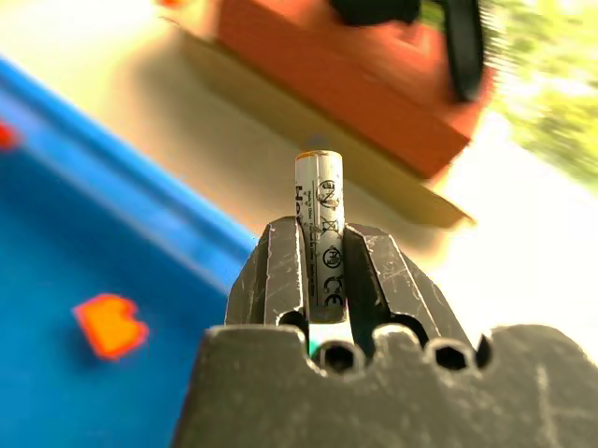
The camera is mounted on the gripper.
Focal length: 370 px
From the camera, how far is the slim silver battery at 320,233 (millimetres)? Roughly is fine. about 94 millimetres
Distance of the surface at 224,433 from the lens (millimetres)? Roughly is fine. about 39 millimetres
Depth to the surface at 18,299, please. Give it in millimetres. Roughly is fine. about 198 millimetres
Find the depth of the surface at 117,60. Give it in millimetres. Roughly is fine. about 318 millimetres
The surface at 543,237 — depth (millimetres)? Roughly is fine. about 384 millimetres
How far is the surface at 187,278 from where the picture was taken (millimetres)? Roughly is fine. about 229 millimetres
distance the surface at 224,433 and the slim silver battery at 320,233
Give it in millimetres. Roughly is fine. about 60 millimetres
